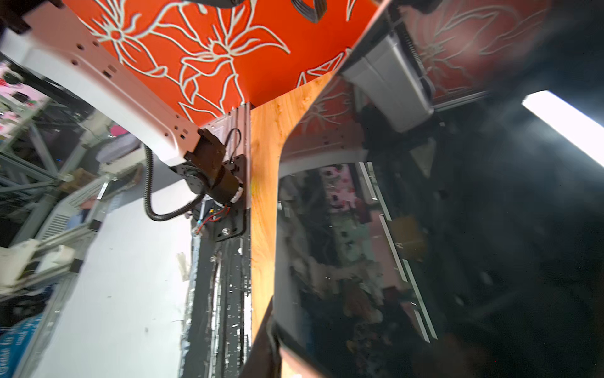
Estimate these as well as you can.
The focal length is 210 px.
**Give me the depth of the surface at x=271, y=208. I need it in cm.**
40.9 centimeters

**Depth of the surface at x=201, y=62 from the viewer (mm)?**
560 millimeters

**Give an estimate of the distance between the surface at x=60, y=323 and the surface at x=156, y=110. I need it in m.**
0.538 meters

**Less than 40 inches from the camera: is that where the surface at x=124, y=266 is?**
yep

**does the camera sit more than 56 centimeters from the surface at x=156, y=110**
nope

